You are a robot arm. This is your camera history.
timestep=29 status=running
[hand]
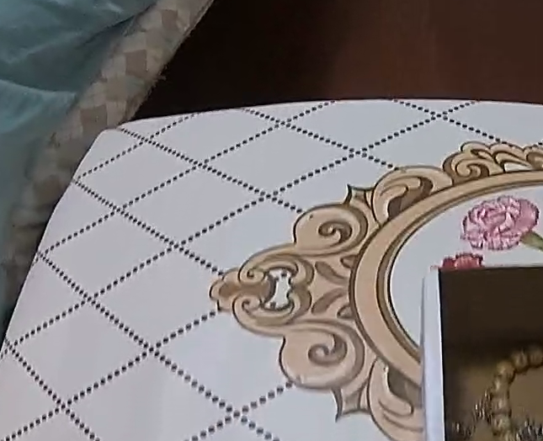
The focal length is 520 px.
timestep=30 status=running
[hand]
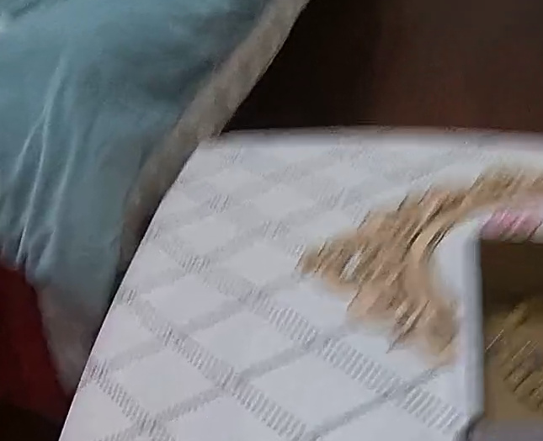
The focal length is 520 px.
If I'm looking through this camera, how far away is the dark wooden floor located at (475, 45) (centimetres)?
153.4
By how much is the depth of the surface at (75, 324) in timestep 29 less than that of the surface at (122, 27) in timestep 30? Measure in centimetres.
18.3
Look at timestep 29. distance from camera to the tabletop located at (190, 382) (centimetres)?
25.4
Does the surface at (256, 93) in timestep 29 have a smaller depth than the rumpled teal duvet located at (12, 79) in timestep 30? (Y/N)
N
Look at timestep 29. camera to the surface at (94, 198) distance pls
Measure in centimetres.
36.3
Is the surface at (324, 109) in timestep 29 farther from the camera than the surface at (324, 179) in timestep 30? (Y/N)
N
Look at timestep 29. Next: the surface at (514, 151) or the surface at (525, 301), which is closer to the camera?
surface at (525, 301)
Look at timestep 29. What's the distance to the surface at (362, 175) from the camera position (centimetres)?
31.6
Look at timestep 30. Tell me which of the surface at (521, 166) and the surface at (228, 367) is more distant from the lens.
surface at (521, 166)
